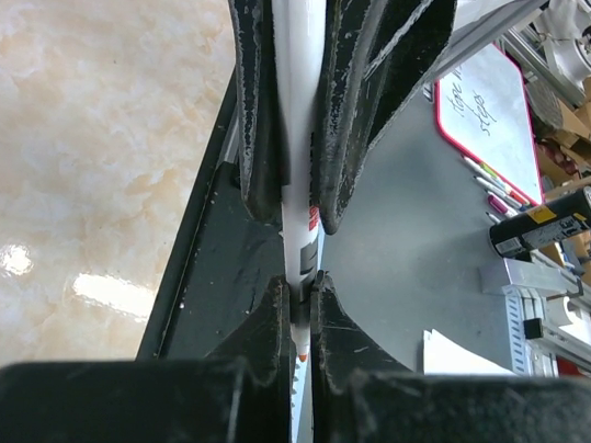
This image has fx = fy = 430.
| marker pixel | <300, 99> |
